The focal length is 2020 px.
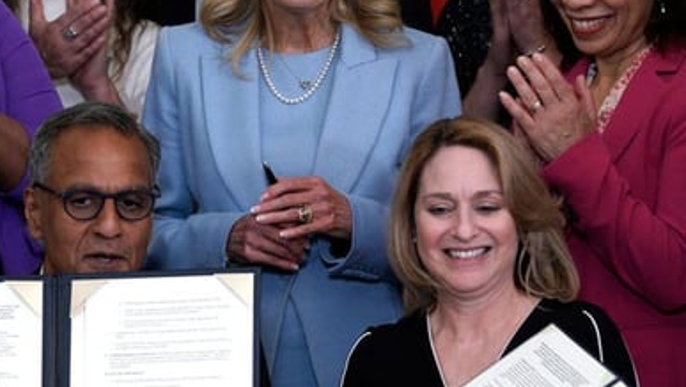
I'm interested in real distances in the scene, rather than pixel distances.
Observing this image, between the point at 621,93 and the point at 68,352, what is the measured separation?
1.34 metres

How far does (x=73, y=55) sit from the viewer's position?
4.67 metres

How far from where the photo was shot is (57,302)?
3349mm

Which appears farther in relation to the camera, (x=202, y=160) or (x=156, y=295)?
(x=202, y=160)

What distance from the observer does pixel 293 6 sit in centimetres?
422

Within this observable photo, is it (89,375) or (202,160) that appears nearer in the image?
(89,375)

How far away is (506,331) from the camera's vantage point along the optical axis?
3.64m

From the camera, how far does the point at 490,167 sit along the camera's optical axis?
12.1ft

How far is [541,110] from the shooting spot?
393 centimetres

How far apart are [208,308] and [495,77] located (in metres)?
1.33

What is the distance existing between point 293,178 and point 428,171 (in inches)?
14.5

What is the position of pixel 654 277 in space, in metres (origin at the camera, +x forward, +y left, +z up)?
(3.87, -0.59, -0.16)

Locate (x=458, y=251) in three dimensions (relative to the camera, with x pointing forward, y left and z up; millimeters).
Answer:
(3650, -207, -103)

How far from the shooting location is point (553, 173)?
12.7 feet

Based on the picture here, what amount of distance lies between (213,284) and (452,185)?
54 cm

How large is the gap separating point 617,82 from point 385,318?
0.67 metres

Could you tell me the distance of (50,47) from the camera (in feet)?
15.3

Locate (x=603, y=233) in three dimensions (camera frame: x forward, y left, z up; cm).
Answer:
(387, -49, -8)

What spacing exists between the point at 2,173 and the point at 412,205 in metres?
0.89

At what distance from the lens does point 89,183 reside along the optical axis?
368cm
